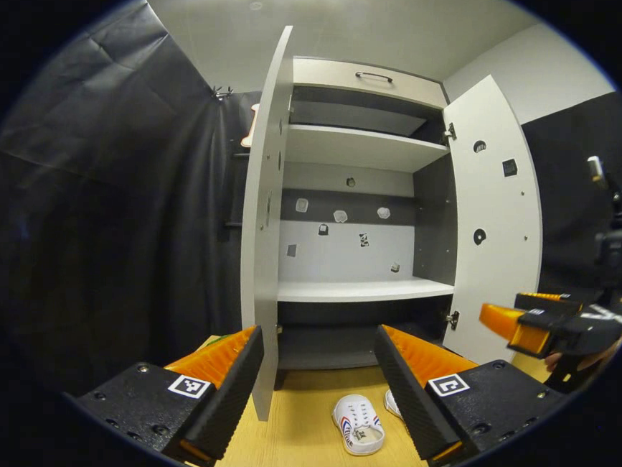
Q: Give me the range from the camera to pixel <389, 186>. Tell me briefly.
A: I'd say 76.3 centimeters.
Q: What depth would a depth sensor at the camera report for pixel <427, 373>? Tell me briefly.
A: Looks like 7.9 centimeters.
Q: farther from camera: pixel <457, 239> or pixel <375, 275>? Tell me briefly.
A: Pixel <375, 275> is further away.
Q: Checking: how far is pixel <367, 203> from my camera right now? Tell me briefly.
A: I'd say 75.9 centimeters.
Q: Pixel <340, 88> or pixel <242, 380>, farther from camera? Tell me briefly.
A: The farther one is pixel <340, 88>.
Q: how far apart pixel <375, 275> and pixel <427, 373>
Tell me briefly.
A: Looks like 69.9 centimeters.
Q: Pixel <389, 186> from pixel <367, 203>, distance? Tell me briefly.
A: It comes to 11.1 centimeters.
